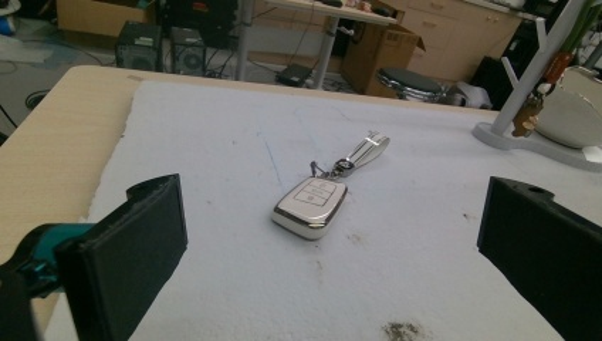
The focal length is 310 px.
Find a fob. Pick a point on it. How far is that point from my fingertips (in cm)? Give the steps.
Where the fingertips would meet: at (327, 190), depth ≈ 11.4 cm
Fob: at (305, 209), depth ≈ 22.2 cm
Ahead = object depth - fingertip depth = 22.2 - 11.4 = 10.8 cm
Right of the fingertips ≈ -0.6 cm
Down from the fingertips ≈ 2.1 cm
Total distance = √(ahead² + right² + down²) = √(10.8² + (-0.6)² + 2.1²) = 11.0 cm
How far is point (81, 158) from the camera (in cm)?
26.8
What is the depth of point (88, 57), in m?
2.011
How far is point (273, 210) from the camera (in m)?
0.222
